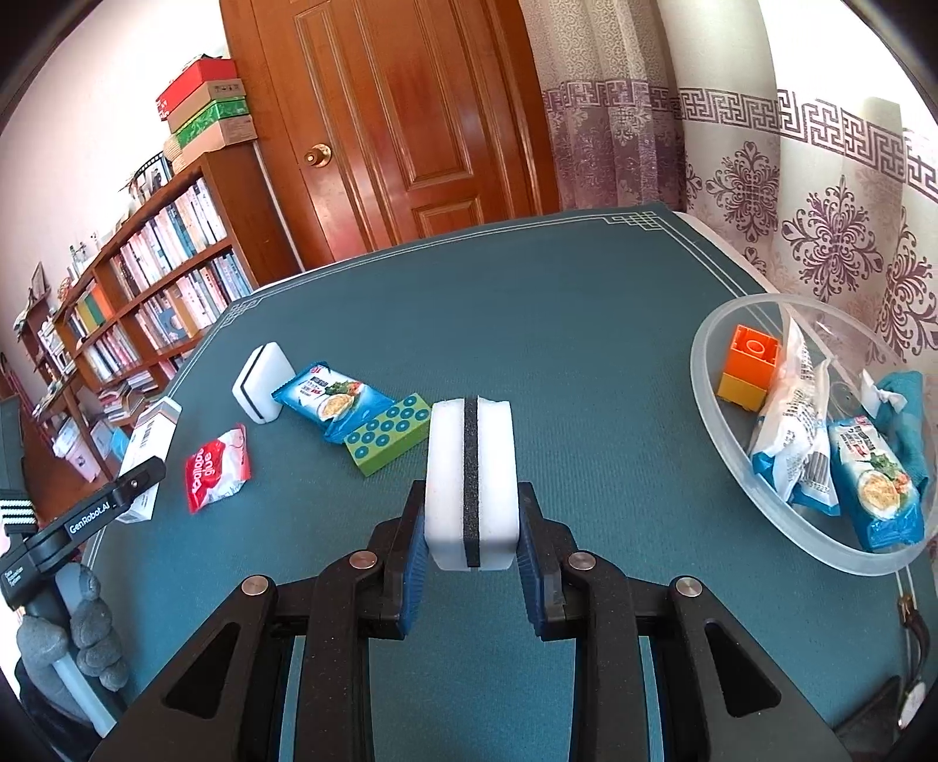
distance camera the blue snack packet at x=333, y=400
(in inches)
9.8 inches
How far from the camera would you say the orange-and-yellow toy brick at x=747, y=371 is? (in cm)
16.6 centimeters
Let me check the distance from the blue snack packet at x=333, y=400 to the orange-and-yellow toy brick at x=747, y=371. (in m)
0.276 meters
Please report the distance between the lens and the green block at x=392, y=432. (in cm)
22.5 centimeters
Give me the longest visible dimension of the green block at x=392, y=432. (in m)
0.059 meters
